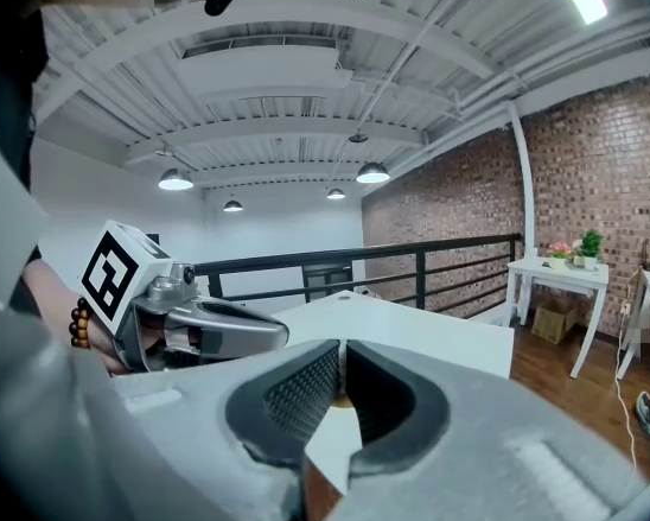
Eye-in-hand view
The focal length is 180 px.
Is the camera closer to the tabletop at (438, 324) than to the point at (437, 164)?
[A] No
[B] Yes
B
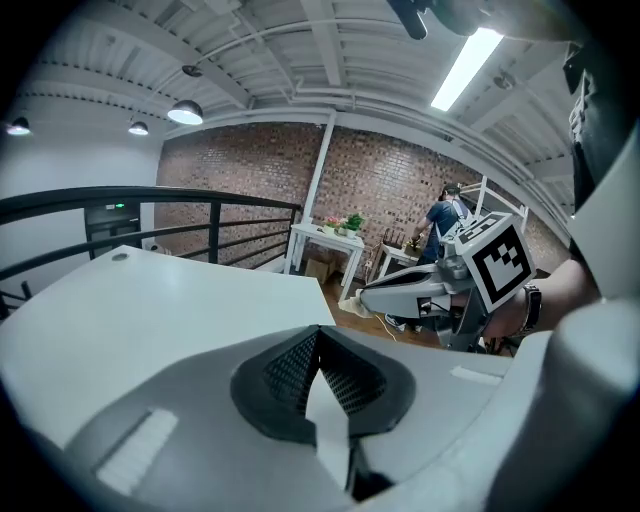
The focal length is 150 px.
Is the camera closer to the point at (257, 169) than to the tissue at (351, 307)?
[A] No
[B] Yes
A
